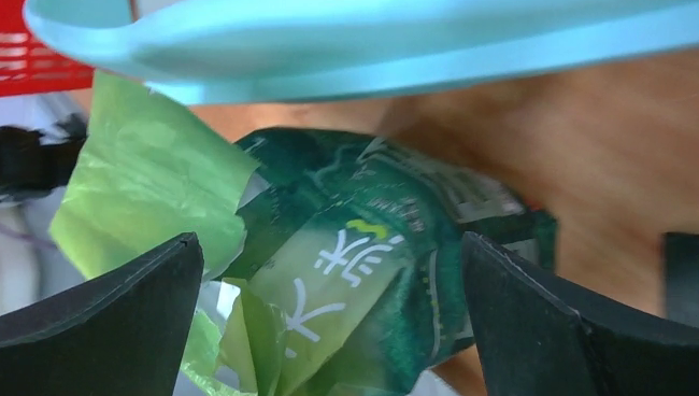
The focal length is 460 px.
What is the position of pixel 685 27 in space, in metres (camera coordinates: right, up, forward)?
(0.109, 0.055, 0.152)

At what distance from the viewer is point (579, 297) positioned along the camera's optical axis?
9.3 centimetres

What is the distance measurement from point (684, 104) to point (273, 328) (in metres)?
0.223

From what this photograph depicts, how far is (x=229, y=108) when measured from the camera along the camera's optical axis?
460 millimetres

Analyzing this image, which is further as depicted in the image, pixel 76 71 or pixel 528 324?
pixel 76 71

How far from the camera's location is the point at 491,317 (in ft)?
0.397

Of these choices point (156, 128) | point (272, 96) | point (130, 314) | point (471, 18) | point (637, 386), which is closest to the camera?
point (637, 386)

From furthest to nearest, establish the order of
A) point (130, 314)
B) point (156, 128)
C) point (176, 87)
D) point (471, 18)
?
point (176, 87) > point (156, 128) > point (471, 18) > point (130, 314)

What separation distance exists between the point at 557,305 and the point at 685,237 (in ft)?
0.634

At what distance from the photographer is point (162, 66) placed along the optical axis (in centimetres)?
26.6

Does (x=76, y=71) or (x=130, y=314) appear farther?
(x=76, y=71)

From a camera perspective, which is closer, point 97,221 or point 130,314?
point 130,314

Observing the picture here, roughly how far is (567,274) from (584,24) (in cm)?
16.2

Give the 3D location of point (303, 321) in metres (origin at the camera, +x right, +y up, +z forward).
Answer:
(-0.017, -0.045, 0.170)

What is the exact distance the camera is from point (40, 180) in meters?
0.574

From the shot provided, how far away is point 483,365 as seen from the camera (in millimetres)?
129

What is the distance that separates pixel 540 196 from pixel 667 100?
0.263 ft

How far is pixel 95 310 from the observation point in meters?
0.084

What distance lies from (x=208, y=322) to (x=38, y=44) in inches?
19.24

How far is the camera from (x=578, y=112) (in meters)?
0.262

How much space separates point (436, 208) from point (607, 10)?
0.323 feet

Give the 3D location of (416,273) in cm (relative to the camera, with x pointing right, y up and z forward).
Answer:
(2.6, -2.9, 18.0)

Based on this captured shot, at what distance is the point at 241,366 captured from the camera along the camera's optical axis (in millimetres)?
147
